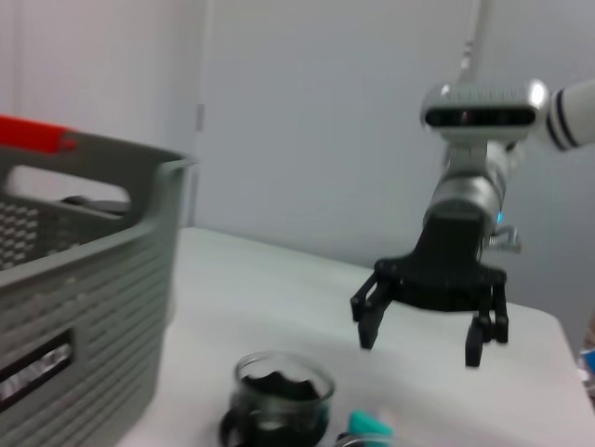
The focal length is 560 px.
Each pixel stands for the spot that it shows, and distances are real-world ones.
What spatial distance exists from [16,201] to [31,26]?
202 millimetres

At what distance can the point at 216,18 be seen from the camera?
0.90m

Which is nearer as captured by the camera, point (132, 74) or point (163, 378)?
point (163, 378)

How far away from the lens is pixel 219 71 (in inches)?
35.96

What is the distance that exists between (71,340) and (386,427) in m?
0.23

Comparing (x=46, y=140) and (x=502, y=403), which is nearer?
(x=46, y=140)

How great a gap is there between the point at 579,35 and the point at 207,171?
59.2cm

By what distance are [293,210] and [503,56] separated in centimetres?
39.0

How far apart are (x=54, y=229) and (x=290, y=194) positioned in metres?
0.50

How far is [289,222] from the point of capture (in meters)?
0.94

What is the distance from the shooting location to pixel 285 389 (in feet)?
1.47

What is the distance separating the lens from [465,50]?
827 millimetres

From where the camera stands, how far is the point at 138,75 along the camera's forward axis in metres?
0.76

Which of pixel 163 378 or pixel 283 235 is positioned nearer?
pixel 163 378

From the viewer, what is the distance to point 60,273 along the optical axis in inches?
10.82

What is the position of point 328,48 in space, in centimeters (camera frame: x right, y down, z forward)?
(5.5, -27.2, 86.7)

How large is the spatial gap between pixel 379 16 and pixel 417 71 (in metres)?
0.10

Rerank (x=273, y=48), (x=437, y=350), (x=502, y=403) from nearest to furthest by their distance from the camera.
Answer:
(x=502, y=403) < (x=437, y=350) < (x=273, y=48)

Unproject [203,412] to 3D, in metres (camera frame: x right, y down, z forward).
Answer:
(-0.070, 0.144, 0.444)

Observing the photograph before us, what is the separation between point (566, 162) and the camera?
2.731 feet

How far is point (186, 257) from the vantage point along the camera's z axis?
0.81 meters

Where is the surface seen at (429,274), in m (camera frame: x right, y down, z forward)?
(0.106, 0.036, 0.438)

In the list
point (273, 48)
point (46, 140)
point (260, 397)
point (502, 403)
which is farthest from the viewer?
point (273, 48)
